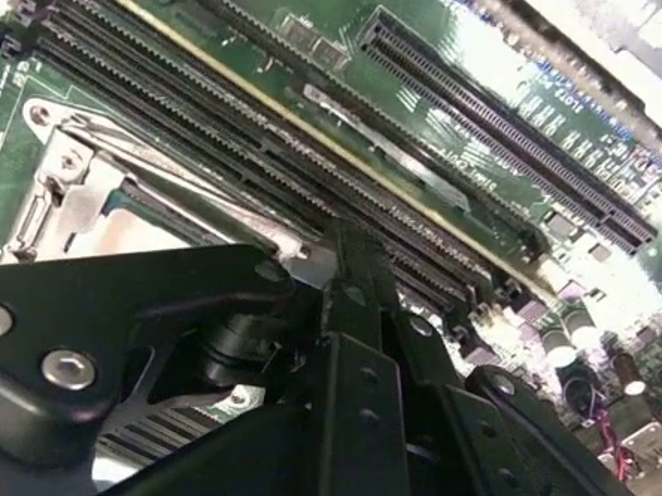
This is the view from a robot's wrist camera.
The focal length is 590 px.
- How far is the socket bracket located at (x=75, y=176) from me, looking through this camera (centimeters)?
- 16.1 cm, roughly.
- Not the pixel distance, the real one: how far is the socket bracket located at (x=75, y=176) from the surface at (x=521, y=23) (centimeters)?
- About 12.9 cm, straight-line.
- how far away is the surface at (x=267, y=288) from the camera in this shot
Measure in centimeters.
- Roughly 11.1 cm from the viewpoint.
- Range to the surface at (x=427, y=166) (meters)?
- Depth: 0.150 m.
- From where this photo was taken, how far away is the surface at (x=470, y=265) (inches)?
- The surface at (x=470, y=265) sits about 6.8 in away.
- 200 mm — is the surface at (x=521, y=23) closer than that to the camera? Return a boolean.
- True
